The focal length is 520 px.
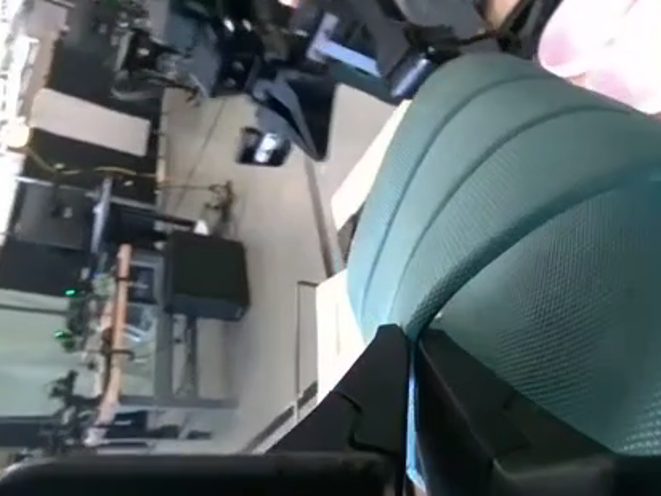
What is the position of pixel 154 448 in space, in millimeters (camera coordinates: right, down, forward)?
(-1207, 1388, 3638)

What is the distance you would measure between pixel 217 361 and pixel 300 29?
12.824ft

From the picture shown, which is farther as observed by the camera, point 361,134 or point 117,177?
point 117,177

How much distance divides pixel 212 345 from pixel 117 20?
3487 millimetres

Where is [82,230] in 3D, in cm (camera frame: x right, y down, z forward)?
(-186.8, -13.0, 408.5)

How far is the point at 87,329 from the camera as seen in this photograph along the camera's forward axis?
3.54 metres

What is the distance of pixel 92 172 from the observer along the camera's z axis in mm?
4457

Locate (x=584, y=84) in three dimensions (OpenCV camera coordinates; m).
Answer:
(0.283, -0.182, 0.559)

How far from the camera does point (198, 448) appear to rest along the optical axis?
3777 mm

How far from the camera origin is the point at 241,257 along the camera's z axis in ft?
13.14

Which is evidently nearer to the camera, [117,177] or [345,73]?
[345,73]

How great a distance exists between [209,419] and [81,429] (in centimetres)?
85.1

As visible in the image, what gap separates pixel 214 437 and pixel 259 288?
3.948 feet

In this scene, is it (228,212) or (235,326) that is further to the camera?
(228,212)

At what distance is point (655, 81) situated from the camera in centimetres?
48.8

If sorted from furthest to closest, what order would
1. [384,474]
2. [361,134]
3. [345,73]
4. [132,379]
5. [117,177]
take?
[117,177]
[132,379]
[361,134]
[345,73]
[384,474]

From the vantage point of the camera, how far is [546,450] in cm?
5.7

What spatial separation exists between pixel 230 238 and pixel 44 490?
4.44 meters

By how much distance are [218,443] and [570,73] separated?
3.81 metres

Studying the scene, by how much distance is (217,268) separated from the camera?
385.3 centimetres

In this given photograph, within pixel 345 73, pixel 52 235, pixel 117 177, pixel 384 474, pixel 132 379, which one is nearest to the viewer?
pixel 384 474

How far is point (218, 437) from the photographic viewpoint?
385.2 cm

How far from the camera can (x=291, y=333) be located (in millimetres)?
3141
